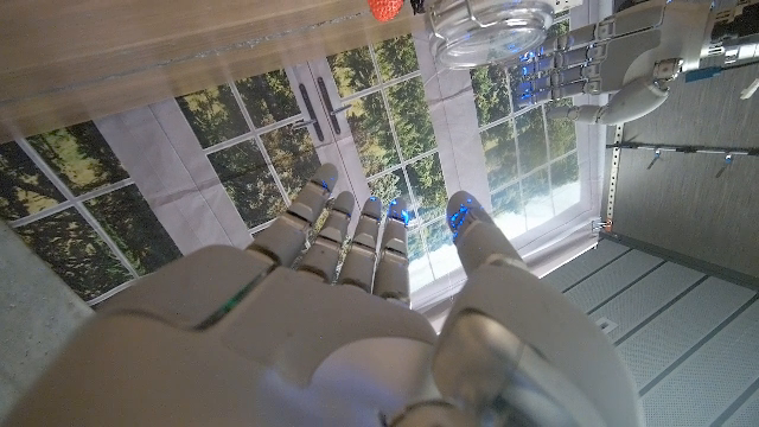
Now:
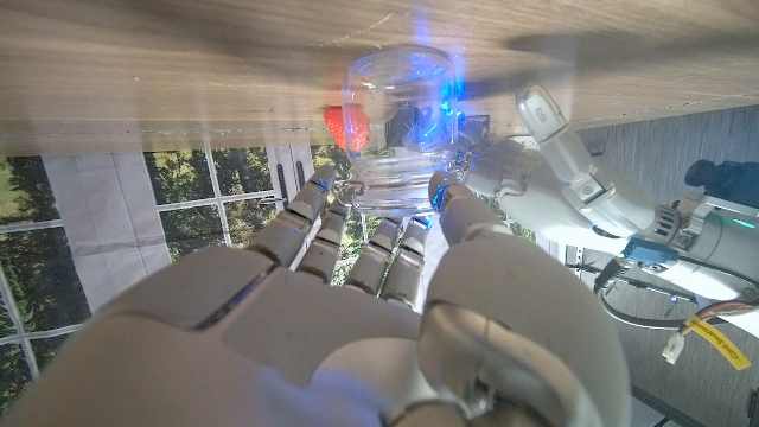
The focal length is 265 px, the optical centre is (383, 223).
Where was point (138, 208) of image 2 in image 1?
[188, 154]
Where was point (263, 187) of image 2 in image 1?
[292, 112]
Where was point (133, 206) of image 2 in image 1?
[183, 154]
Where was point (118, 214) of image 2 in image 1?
[173, 163]
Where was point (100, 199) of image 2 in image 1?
[154, 153]
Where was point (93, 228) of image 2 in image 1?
[158, 180]
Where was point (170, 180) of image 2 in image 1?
[207, 122]
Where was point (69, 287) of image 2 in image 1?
[159, 235]
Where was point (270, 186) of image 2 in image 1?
[298, 110]
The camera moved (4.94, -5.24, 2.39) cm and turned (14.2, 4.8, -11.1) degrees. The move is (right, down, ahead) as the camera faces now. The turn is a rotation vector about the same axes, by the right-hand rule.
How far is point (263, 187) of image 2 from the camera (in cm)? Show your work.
Same point in image 1: (292, 112)
Lens distortion: small, but non-square pixels can throw off triangulation
Depth ~ 62.8 cm
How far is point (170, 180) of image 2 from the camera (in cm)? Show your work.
Same point in image 1: (207, 122)
Lens distortion: small, but non-square pixels can throw off triangulation
Depth ~ 55.8 cm
